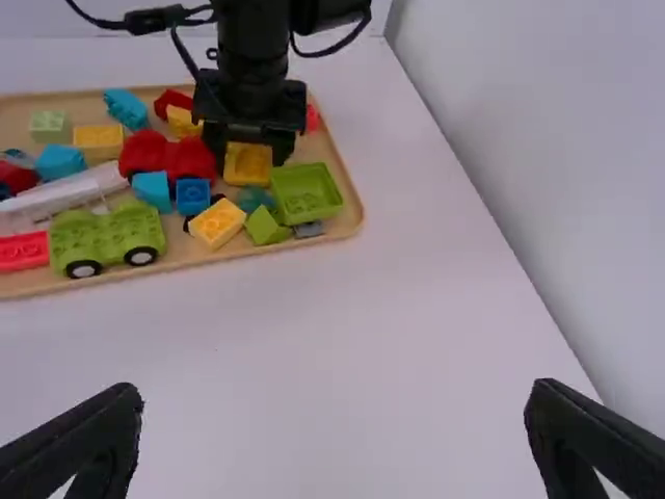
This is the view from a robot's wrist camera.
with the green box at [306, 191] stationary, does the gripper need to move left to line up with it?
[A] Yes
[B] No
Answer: A
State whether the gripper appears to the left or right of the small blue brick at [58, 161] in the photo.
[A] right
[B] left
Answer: A
